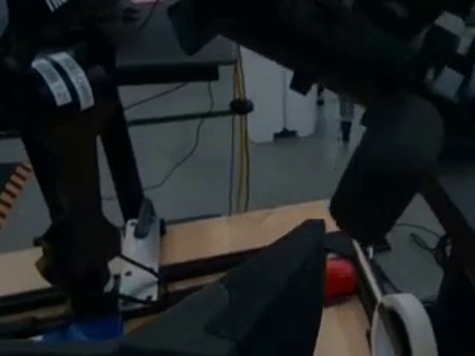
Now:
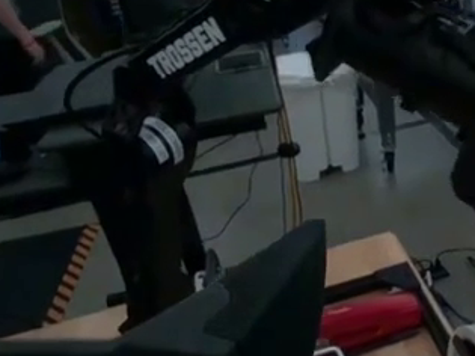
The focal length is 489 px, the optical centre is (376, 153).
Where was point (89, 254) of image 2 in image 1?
[19, 193]
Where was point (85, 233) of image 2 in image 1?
[17, 171]
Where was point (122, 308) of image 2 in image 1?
[40, 248]
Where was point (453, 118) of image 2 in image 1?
moved
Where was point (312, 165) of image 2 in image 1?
[266, 126]
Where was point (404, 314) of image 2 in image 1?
[338, 280]
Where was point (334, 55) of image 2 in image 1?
moved
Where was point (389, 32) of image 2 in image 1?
moved
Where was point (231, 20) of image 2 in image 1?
moved
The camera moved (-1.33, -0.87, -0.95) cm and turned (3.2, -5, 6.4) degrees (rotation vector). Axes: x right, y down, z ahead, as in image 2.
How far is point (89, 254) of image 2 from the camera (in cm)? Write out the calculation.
Match in image 1: (19, 193)
Lens distortion: small
With the camera's turn undone = (19, 193) rotated by (-3.2, 5, -6.4) degrees = (86, 253)
Parallax in x = 86 - 89 = -3 px, too small to triangulate
Estimated depth ≈ 217.1 cm
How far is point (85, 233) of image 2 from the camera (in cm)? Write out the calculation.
Match in image 1: (17, 171)
Lens distortion: too large to triangulate
Estimated depth ≈ 224.1 cm
